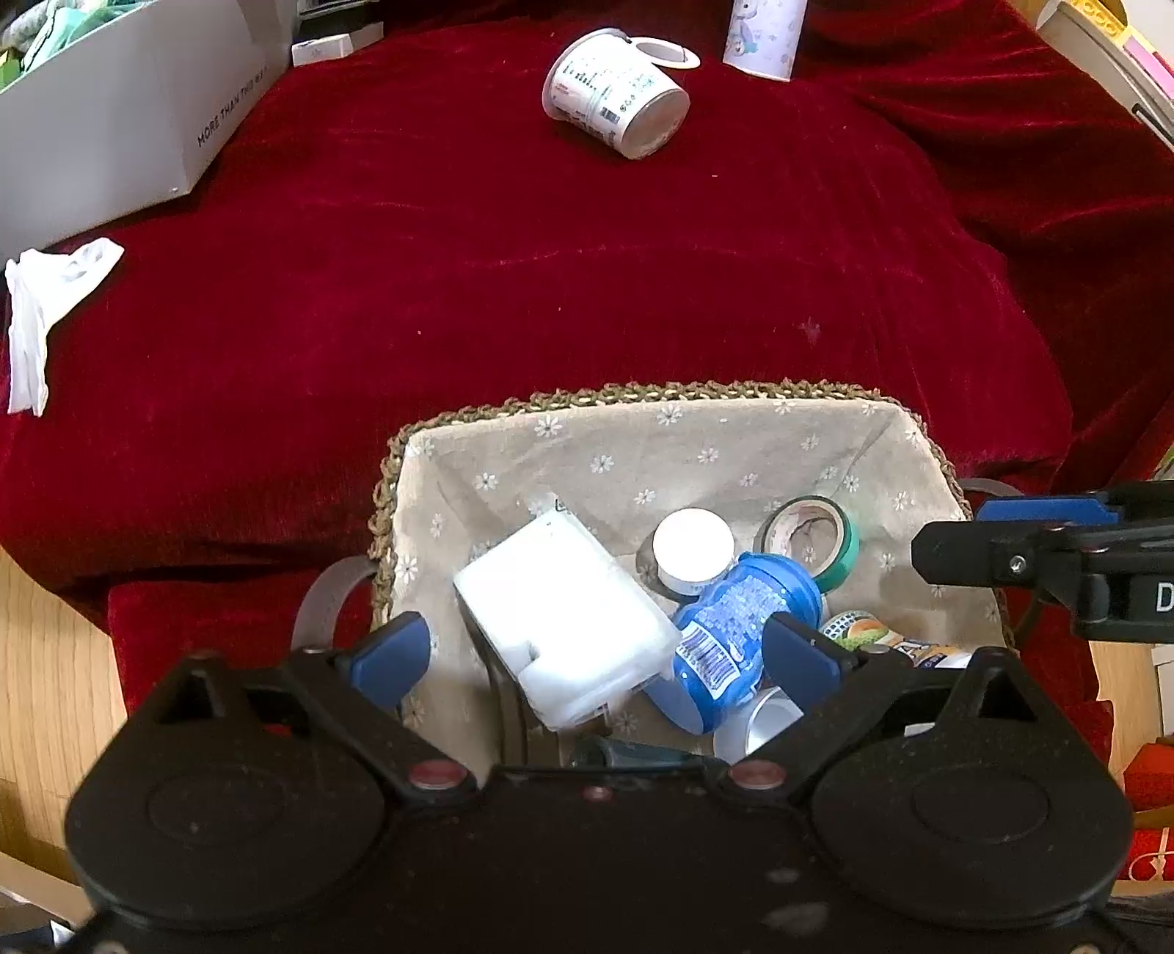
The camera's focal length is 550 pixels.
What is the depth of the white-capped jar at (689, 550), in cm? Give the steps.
Real span ≈ 4.3 cm
Endpoints: (656, 585), (721, 519)
Span in pixels = sqrt((721 - 656)^2 + (585 - 519)^2) = 93 px
Distance = focal length * real span / span in pixels = 550 * 4.3 / 93 = 25.4 cm
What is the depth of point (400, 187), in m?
0.241
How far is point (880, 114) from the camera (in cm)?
35.7
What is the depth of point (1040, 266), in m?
0.294
